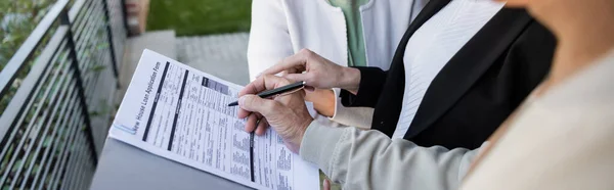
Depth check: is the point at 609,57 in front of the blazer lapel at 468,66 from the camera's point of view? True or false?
true
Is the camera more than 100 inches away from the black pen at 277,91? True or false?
false
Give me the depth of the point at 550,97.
69.6 centimeters
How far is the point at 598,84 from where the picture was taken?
68.3 centimeters
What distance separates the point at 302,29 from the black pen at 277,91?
32.0 centimeters
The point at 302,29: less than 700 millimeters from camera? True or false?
false
